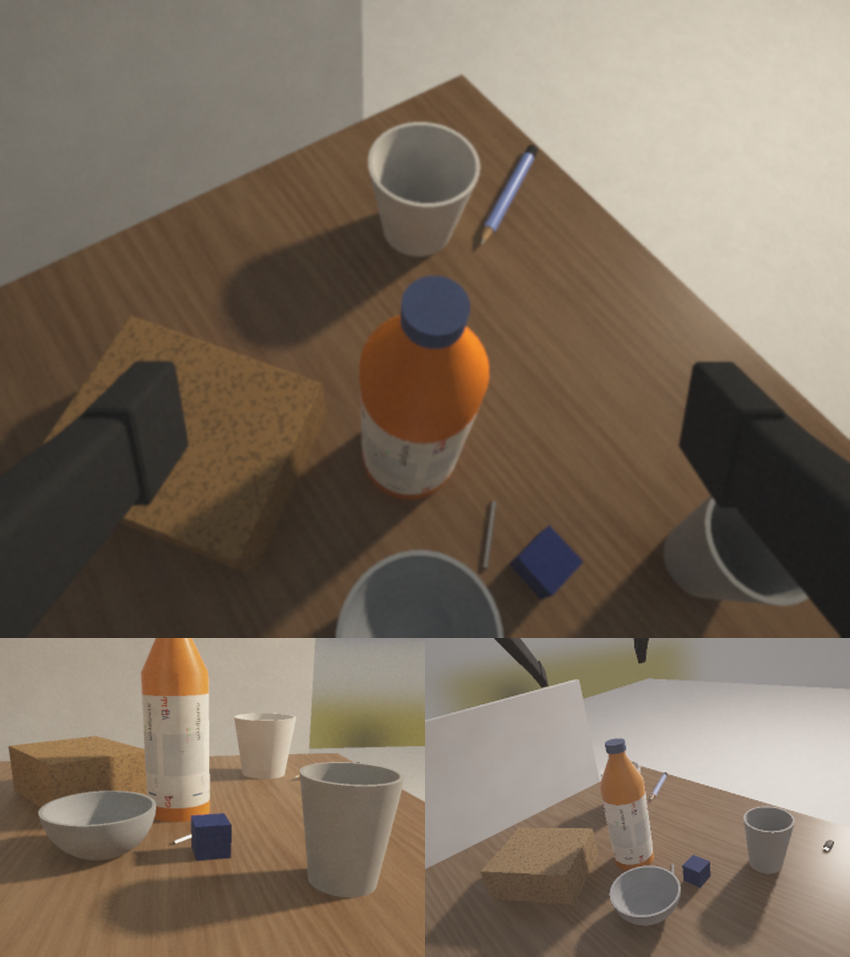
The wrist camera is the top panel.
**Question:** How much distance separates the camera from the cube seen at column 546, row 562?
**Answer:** 39.5cm

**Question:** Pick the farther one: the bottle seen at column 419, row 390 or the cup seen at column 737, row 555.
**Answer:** the cup

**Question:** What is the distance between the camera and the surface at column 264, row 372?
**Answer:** 41.3cm

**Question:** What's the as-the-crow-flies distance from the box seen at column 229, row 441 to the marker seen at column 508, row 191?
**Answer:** 33.3cm

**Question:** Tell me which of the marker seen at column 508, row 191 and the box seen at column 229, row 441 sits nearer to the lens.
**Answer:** the box

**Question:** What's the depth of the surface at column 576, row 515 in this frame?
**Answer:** 44.1cm

